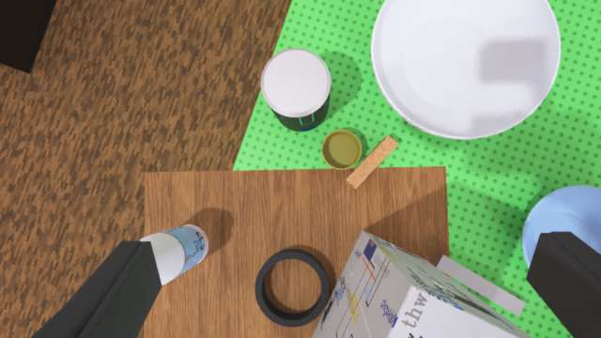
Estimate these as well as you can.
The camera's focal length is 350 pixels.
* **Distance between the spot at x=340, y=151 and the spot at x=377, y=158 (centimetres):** 5
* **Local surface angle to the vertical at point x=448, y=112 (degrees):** 66
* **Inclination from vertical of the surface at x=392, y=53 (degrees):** 62
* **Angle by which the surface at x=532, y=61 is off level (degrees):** 44
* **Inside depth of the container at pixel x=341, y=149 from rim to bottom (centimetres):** 2
